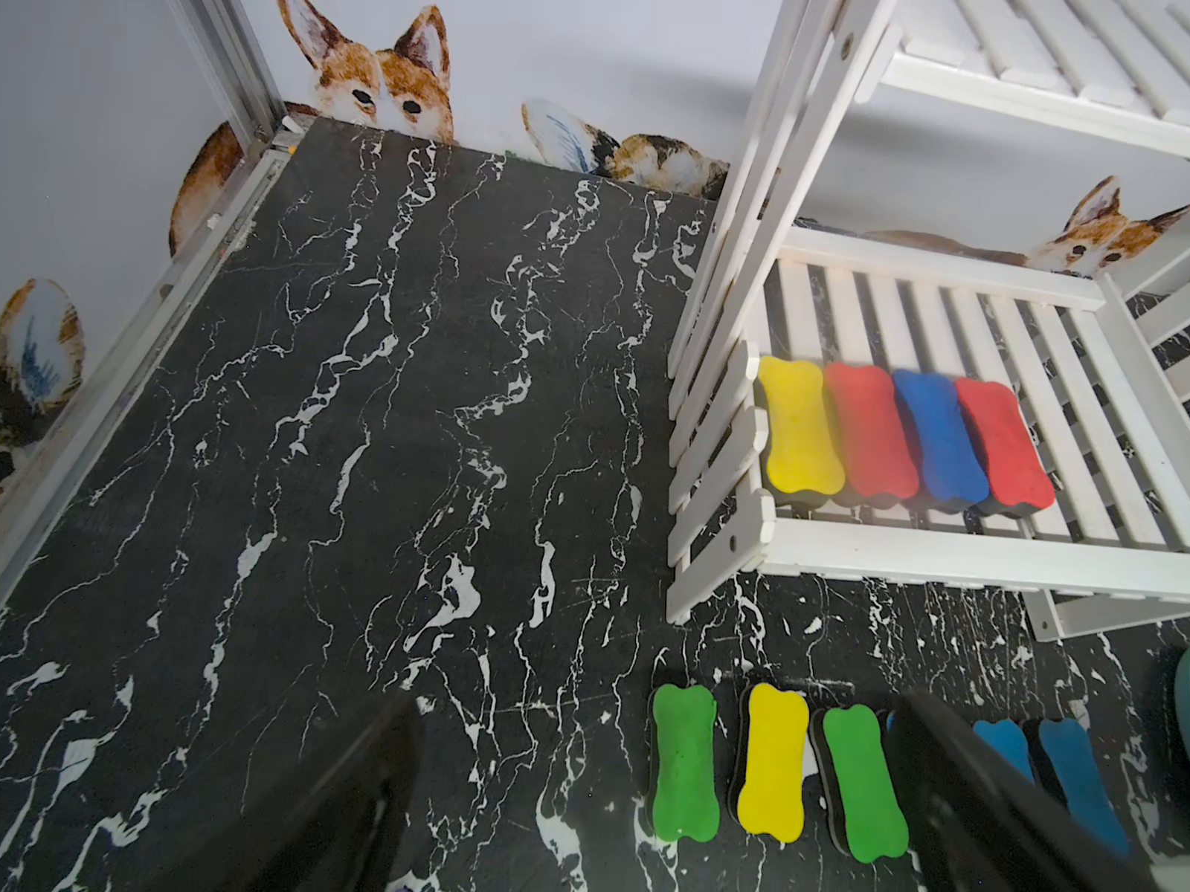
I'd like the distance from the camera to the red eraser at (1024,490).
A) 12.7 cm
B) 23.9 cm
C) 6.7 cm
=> B
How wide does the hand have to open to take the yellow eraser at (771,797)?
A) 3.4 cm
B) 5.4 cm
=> A
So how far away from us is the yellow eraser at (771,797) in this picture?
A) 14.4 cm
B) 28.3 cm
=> B
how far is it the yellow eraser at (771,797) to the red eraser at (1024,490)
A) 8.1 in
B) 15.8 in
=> A
